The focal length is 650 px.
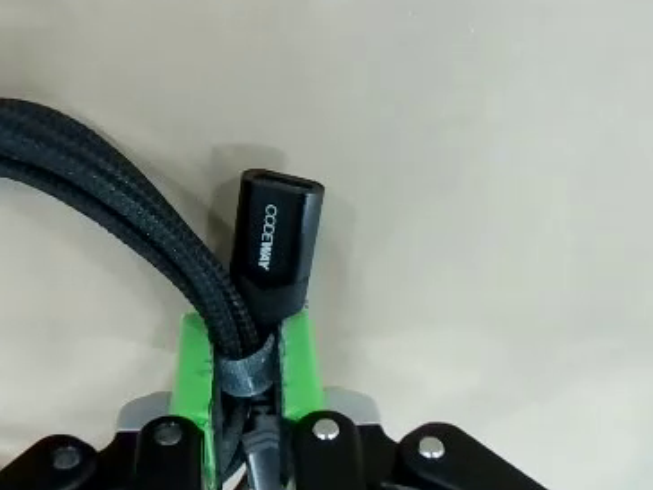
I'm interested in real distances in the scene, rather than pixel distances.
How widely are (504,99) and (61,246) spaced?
0.369 ft

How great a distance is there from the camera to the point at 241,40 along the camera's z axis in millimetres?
133

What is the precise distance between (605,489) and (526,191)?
0.151 metres

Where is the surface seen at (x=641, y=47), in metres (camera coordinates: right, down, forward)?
(0.083, -0.049, 0.151)

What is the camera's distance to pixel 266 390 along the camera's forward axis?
14.4 centimetres

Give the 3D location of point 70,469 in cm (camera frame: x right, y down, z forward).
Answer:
(-4.1, 3.8, 9.7)

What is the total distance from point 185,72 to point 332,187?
4.4cm

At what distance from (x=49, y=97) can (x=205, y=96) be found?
35 mm

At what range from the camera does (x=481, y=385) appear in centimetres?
19.4

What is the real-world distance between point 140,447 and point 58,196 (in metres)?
0.056

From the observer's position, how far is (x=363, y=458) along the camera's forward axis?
0.105 metres

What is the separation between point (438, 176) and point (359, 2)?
4.7 centimetres

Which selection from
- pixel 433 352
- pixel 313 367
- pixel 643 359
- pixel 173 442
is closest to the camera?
pixel 173 442

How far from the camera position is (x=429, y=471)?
0.339 feet

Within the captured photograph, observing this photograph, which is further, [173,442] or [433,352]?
[433,352]

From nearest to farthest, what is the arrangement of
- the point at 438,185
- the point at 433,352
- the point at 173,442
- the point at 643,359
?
1. the point at 173,442
2. the point at 438,185
3. the point at 433,352
4. the point at 643,359

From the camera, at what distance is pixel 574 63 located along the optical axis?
150 mm

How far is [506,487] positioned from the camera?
3.94 inches

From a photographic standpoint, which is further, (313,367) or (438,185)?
(438,185)

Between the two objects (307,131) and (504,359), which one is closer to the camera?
(307,131)

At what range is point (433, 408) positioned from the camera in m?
0.195

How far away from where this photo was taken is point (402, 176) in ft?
0.509

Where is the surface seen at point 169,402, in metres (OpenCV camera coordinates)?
(-0.030, 0.031, 0.121)
